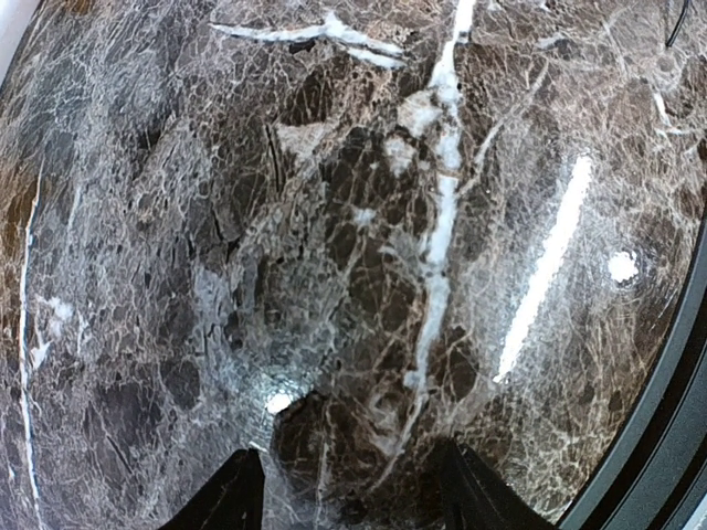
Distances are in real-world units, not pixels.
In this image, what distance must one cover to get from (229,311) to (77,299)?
0.229 feet

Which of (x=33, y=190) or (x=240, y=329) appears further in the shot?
(x=33, y=190)

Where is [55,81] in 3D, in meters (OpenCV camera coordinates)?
(-0.140, -0.090, 0.131)

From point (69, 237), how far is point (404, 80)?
136 millimetres

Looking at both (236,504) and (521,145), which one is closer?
(236,504)

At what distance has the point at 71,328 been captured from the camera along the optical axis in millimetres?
121

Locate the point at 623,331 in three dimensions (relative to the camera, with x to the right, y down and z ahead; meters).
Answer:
(0.080, 0.019, 0.087)

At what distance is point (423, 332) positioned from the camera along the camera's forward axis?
0.098 m

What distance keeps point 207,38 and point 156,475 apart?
16.0cm

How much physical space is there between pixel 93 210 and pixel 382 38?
0.119 meters

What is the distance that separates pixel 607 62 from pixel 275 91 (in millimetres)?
108

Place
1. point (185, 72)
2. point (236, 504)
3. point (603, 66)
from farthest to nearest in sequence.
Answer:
point (185, 72)
point (603, 66)
point (236, 504)

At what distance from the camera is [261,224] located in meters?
0.107

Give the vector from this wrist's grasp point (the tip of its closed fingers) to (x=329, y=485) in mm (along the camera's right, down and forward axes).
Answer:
(-7, 12, 9)

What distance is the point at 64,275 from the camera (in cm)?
12.3

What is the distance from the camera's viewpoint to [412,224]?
99 mm

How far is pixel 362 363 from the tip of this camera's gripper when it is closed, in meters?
0.029

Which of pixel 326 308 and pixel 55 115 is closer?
pixel 326 308

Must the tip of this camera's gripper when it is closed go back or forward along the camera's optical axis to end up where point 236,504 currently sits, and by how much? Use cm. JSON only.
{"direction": "back", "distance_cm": 2.7}

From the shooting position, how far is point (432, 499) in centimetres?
9.5

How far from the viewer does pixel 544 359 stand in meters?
0.091

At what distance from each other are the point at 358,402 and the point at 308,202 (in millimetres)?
57

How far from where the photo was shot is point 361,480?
99 mm

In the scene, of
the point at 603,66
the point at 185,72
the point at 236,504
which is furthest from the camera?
the point at 185,72

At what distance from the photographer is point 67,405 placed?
0.122 m

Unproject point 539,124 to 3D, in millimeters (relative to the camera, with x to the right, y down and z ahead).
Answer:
(56, -41, 93)

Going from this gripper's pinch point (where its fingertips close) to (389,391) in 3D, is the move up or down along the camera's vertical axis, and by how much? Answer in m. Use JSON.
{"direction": "up", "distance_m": 0.020}
